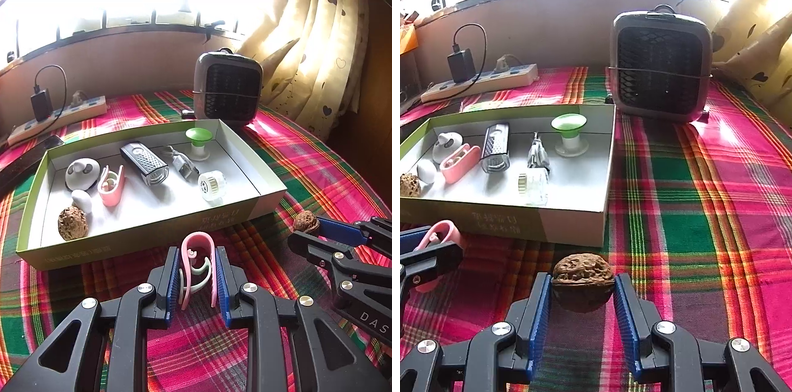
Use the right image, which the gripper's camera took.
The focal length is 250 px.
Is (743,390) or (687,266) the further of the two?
(687,266)

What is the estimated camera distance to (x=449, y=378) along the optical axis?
55 mm

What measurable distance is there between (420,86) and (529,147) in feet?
1.889

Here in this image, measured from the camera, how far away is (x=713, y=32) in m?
0.397

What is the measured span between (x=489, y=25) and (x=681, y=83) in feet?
1.653

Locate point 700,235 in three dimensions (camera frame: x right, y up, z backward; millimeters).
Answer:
(76, -27, -168)

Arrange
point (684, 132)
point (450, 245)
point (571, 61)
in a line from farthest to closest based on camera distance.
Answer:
point (571, 61), point (684, 132), point (450, 245)

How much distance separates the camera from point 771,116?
345mm

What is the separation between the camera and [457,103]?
1.176ft

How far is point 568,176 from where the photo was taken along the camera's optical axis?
0.215 m

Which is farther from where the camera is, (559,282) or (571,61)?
(571,61)

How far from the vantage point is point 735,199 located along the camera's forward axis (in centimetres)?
19.4

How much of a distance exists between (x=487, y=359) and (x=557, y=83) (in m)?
0.440

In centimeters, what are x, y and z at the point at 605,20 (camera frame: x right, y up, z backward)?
(2.8, 39.1, -45.6)

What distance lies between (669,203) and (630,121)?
0.451 ft

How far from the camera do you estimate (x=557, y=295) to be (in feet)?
0.348

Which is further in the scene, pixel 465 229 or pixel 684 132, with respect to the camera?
pixel 684 132

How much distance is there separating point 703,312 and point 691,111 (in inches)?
8.53

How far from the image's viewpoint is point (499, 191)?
20.4cm

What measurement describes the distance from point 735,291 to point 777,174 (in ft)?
0.534

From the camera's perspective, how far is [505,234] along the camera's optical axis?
16.0cm

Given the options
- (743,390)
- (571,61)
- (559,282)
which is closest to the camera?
(743,390)

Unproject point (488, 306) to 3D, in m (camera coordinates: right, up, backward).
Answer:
(-0.065, -0.067, -0.132)
